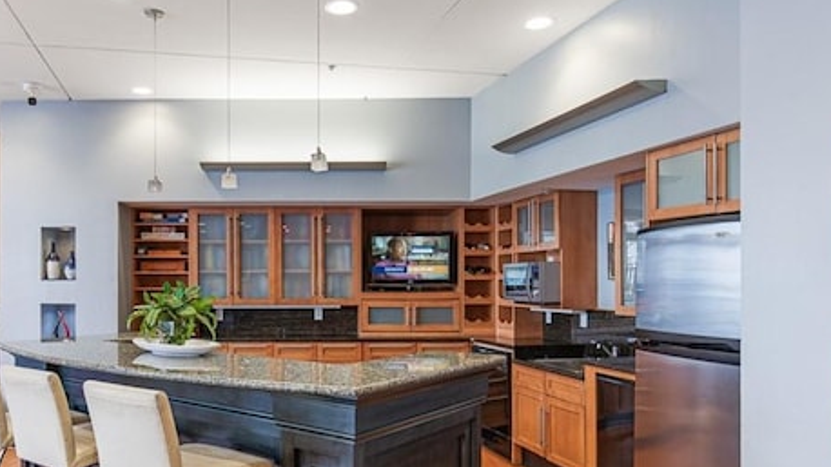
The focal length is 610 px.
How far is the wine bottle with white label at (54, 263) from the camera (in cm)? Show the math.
Opposite edges: (52, 241), (52, 280)
True span ≈ 35.6 cm
Span in pixels = 280 − 241 = 39 px
Distance = focal length × true span ÷ span in pixels = 610 × 35.6 ÷ 39 = 556.8 cm
